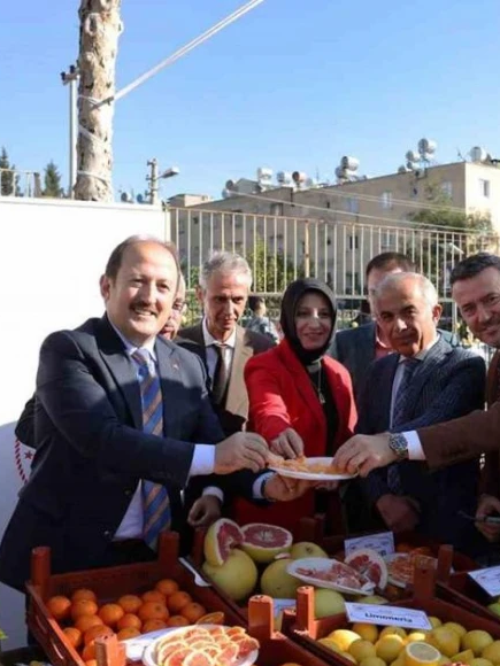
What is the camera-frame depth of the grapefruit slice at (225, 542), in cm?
256.4
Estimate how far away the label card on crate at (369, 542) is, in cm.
281.8
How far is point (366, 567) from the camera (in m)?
2.59
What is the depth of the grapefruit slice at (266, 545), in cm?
265.8
